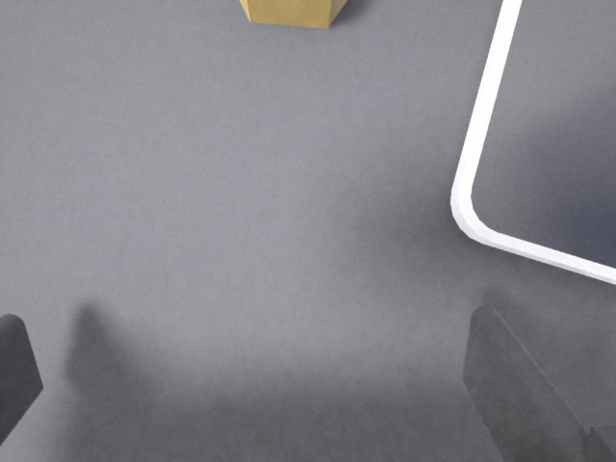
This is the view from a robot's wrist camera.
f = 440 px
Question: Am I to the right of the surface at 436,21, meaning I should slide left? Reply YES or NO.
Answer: NO

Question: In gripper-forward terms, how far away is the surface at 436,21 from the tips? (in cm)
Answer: 4.8 cm

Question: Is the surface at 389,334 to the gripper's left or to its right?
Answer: right

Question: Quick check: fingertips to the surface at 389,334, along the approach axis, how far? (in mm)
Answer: 12 mm

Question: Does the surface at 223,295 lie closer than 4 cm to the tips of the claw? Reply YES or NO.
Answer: YES

